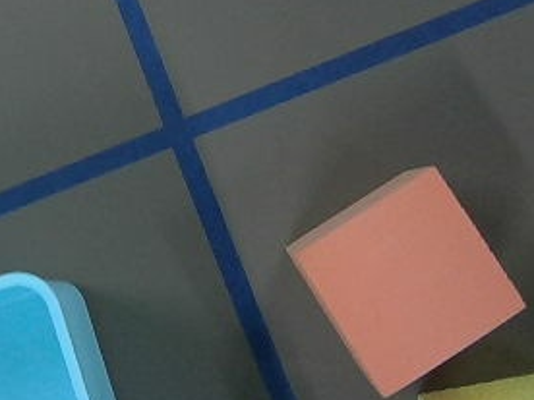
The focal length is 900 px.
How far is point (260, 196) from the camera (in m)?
0.402
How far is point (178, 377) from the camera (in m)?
0.395
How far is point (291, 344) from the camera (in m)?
0.394
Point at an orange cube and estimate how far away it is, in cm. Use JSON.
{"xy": [411, 286], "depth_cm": 33.5}
